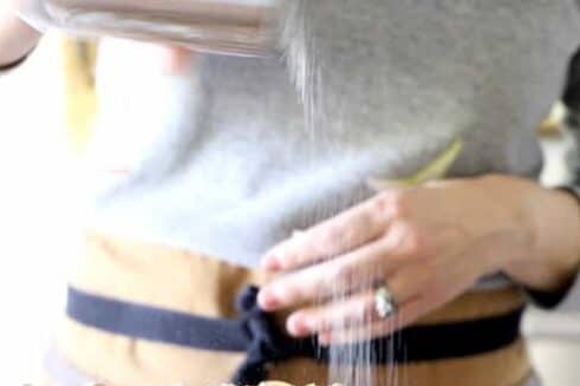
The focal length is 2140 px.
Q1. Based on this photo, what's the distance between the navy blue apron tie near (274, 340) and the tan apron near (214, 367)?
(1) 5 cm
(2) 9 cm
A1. (1)

